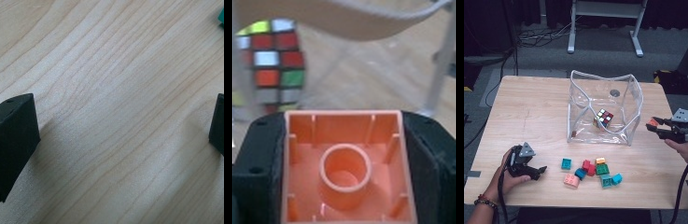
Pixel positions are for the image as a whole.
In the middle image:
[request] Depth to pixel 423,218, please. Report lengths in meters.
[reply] 0.08 meters
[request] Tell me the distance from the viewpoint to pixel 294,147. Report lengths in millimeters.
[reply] 98 millimeters
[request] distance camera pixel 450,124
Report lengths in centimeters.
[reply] 32 centimeters
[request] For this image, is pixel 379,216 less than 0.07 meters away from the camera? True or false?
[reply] false
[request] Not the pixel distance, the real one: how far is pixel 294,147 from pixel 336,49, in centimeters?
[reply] 28 centimeters
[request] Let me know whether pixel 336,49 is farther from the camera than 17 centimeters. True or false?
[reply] true
